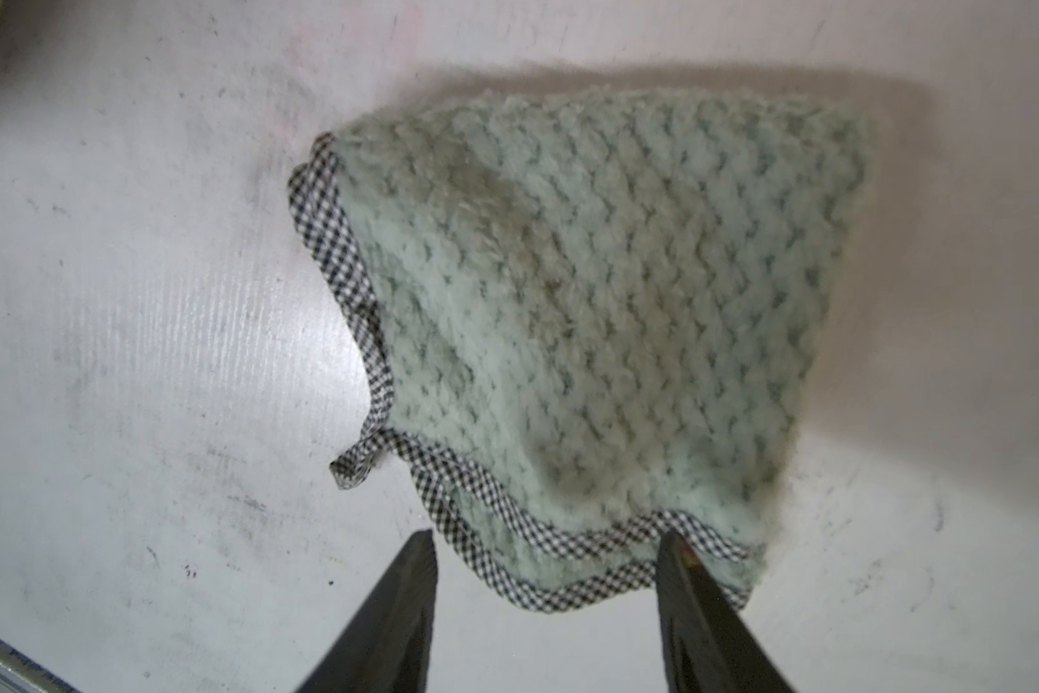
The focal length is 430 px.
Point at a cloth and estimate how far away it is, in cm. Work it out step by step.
Pixel: (588, 304)
Edges: (580, 91), (580, 607)
Apparent span = 607 - 91 = 516 px
True span ≈ 13.1 cm
Depth = focal length × true span / apparent span = 430 × 13.1 / 516 = 10.9 cm
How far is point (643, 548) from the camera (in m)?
0.13
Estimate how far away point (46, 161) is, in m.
0.15
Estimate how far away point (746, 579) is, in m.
0.12
